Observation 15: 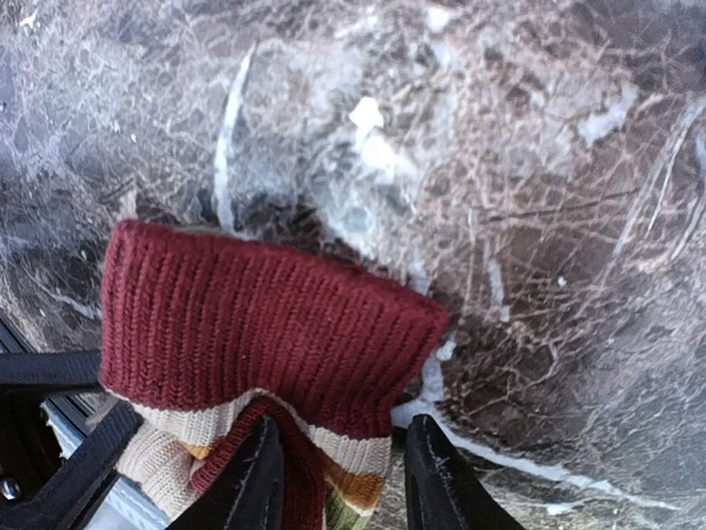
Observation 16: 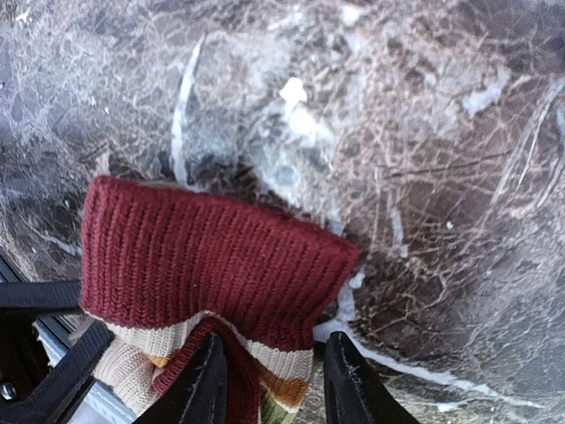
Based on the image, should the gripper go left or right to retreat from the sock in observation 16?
right

